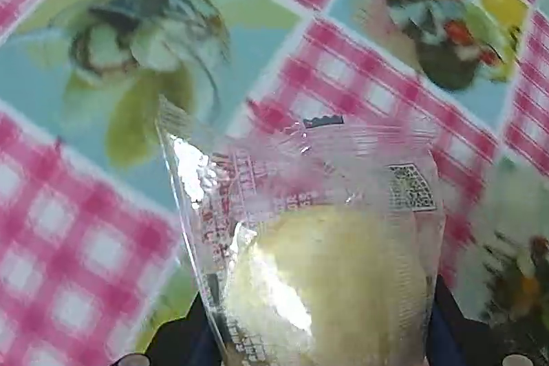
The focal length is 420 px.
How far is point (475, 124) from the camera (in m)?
0.223
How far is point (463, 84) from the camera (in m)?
0.226
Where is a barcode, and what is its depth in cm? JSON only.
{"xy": [412, 192], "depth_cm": 10.7}
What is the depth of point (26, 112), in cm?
14.3
